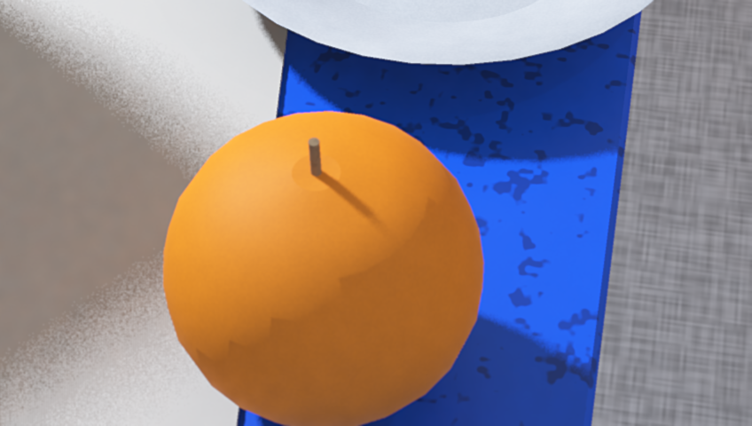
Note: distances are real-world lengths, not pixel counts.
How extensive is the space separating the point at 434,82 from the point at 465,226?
0.116m

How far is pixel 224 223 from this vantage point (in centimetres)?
35.9

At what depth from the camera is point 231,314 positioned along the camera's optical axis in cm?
35.6

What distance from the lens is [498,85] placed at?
47.8 centimetres

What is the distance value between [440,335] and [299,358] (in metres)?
0.034

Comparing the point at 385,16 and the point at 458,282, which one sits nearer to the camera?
the point at 458,282

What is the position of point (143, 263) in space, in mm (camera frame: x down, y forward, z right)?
(14, 435, -63)

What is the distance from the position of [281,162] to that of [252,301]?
0.033 meters

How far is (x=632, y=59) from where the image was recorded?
485 millimetres

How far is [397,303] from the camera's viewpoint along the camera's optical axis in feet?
1.162

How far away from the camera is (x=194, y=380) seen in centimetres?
41.1

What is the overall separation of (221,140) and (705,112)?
4.042ft

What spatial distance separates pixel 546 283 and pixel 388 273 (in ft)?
0.290

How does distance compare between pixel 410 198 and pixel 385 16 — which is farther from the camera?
pixel 385 16

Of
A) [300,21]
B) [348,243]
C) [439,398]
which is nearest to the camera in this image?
[348,243]

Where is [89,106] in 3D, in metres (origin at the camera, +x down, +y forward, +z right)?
(-0.032, 0.474, -0.085)

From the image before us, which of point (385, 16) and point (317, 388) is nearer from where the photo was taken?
point (317, 388)

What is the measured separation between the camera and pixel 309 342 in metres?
0.352

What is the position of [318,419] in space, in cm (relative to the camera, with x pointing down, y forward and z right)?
(4.7, 37.0, -1.3)

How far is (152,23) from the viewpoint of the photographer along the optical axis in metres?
0.496

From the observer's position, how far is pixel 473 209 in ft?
1.469

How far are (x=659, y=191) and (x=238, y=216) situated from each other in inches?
49.12

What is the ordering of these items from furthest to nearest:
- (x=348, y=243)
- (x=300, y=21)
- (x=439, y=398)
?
1. (x=300, y=21)
2. (x=439, y=398)
3. (x=348, y=243)
